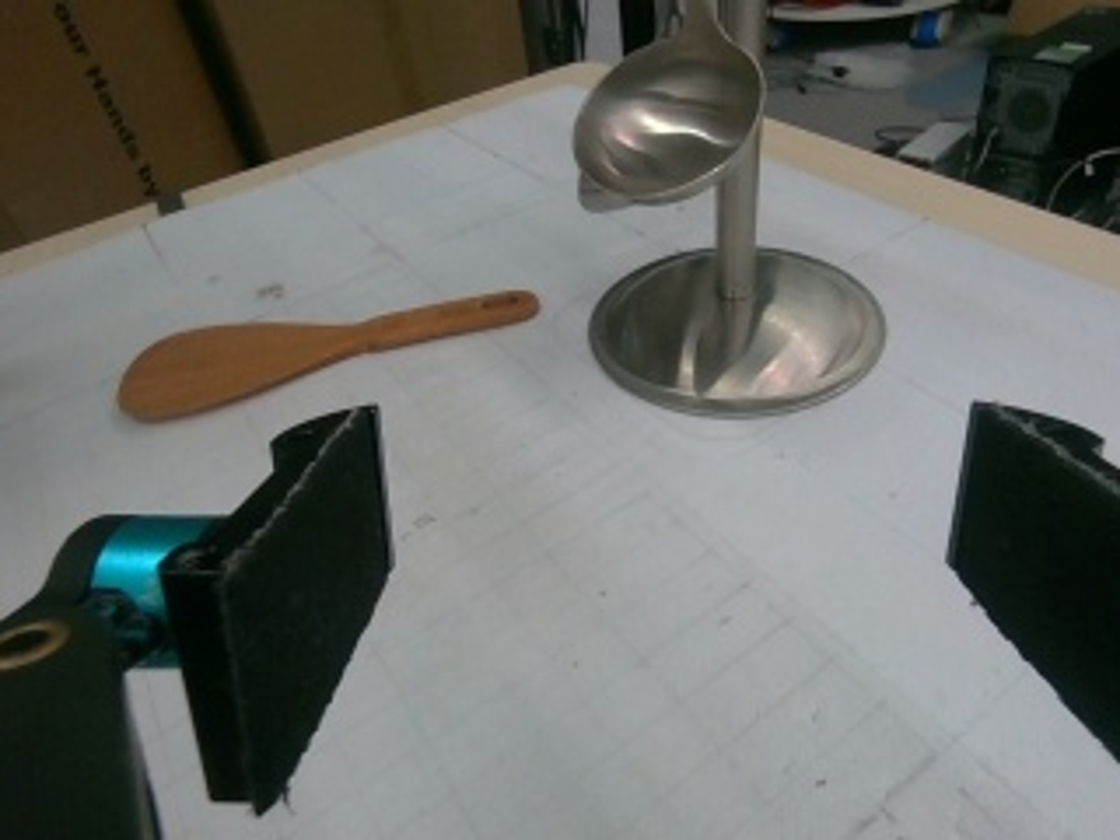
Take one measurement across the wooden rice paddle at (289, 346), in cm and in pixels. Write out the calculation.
Physical span ~ 21.0 cm
Edge pixels: (120, 389), (514, 291)
Apparent span = sqrt((514 - 120)**2 + (389 - 291)**2) = 406 px
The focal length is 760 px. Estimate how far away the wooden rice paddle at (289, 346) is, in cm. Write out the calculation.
Distance from the camera = focal length * physical span / apparent span = 760 * 21.0 / 406 = 39.3 cm
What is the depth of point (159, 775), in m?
0.240
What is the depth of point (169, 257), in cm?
51.9
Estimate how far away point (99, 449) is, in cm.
37.0
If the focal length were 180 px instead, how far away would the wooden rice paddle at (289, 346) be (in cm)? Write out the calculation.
Distance from the camera = focal length * physical span / apparent span = 180 * 21.0 / 406 = 9.3 cm
